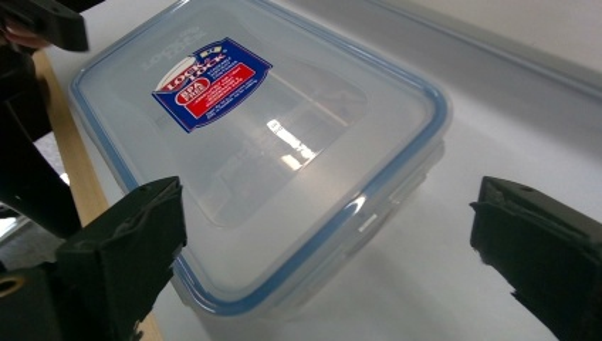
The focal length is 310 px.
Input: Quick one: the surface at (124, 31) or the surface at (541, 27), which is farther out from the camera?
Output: the surface at (124, 31)
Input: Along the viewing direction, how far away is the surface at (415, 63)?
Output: 22.3 cm
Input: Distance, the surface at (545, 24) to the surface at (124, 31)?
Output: 38.2 cm
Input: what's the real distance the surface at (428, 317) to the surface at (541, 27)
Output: 19.2 cm
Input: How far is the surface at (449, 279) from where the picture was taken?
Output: 14.7 cm
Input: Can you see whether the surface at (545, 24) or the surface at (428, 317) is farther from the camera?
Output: the surface at (545, 24)
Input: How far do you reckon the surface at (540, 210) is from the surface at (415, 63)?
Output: 17.8 cm
